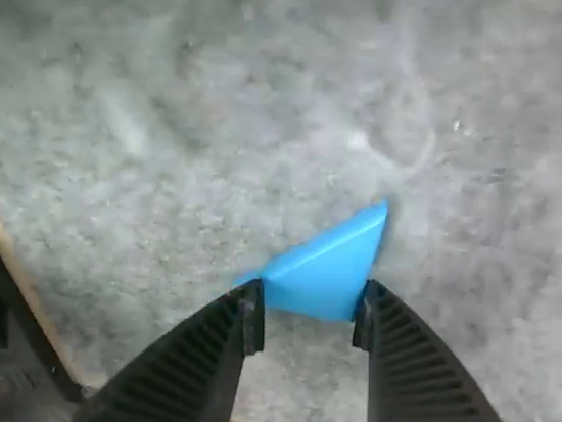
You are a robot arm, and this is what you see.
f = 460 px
Report the depth value at the spot at pixel (190, 244). Reply in plain English.
It's roughly 126 millimeters from the lens.
Straight-line distance, the spot at pixel (217, 338) to the spot at pixel (190, 244)? Reply in plain English.
Roughly 32 millimeters.
Is the spot at pixel (217, 338) more than 200 millimeters from where the picture was taken?
No
How far off is the spot at pixel (72, 73) from whoever took this picture? Reply in plain English.
Around 106 millimeters.
How far is the spot at pixel (134, 172) to the spot at pixel (72, 73)? Reply in plain English.
Estimated: 26 millimeters.
Tell me if the spot at pixel (134, 172) is beyond 50 millimeters from the camera.
Yes
